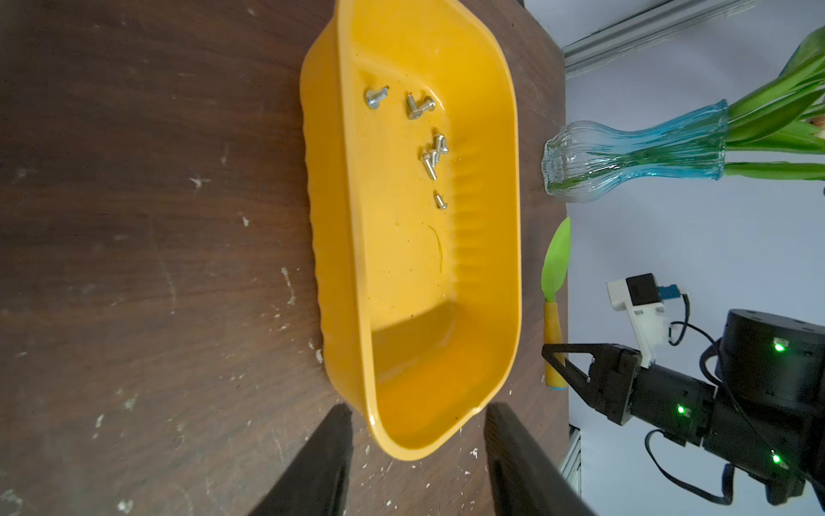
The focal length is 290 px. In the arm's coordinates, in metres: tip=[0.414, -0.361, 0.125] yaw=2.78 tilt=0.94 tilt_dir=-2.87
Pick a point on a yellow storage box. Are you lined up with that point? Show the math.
Yellow storage box: pixel (487, 250)
Going straight down, the gripper lands at: (278, 352)
Offset right in the picture ~ 0.162 m
Offset up in the picture ~ 0.059 m
Picture right, in the arm's axes = (cos(yaw), sin(yaw)) = (cos(2.78), sin(2.78)) = (-0.935, 0.354)
Picture up, in the arm's axes = (-sin(yaw), cos(yaw)) = (-0.354, -0.935)
Move = offset right * picture right + offset up * picture up = 0.162 * (-0.935, 0.354) + 0.059 * (-0.354, -0.935) = (-0.172, 0.002) m
Goal = tip + move = (0.414, -0.361) + (-0.172, 0.002) = (0.242, -0.359) m
Distance to move = sqrt((-0.172)**2 + 0.002**2) = 0.172 m
Lined up (within 0.02 m)? 0.172 >= 0.02, so no
